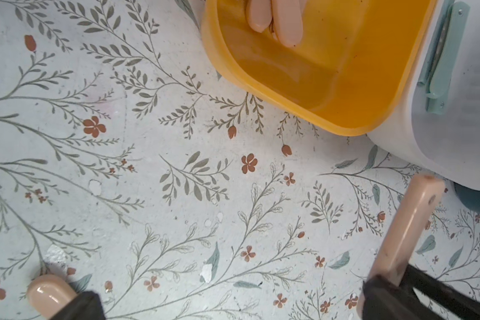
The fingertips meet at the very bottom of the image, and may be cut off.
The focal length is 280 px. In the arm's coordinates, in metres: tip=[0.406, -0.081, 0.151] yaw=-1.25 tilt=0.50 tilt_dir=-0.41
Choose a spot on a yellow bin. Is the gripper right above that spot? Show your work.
Yellow bin: pixel (336, 80)
Where the gripper would land: (179, 193)
Offset right in the image ≈ 0.149 m
Offset up in the image ≈ 0.090 m
Image right, in the arm's axes = (cos(yaw), sin(yaw)) = (cos(-1.25), sin(-1.25)) = (0.315, -0.949)
Image up, in the arm's axes = (-sin(yaw), cos(yaw)) = (0.949, 0.315)
Move = offset right × image right + offset up × image up = 0.149 × (0.315, -0.949) + 0.090 × (0.949, 0.315) = (0.132, -0.113) m
Goal = tip + move = (0.406, -0.081) + (0.132, -0.113) = (0.538, -0.194) m
Distance to move = √(0.132² + (-0.113)²) = 0.174 m
Lined up (within 0.02 m)? 0.174 ≥ 0.02, so no
